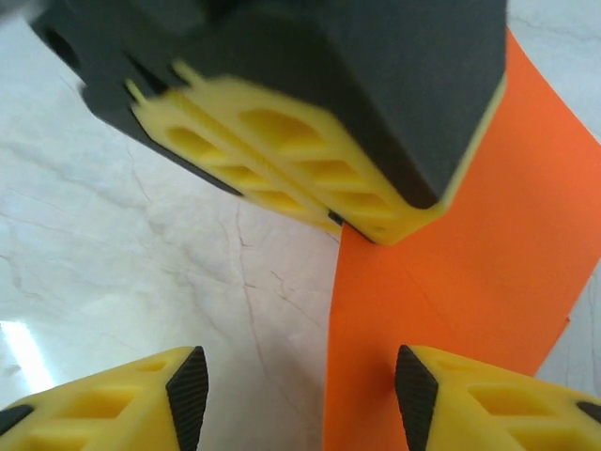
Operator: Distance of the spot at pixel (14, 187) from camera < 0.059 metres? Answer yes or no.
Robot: No
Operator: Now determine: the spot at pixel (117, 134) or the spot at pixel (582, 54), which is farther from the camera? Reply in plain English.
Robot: Of the spot at pixel (117, 134) and the spot at pixel (582, 54), the more remote from the camera is the spot at pixel (582, 54).
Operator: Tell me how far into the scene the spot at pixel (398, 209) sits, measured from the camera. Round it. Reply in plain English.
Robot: From the lens, the spot at pixel (398, 209) is about 0.06 metres away.
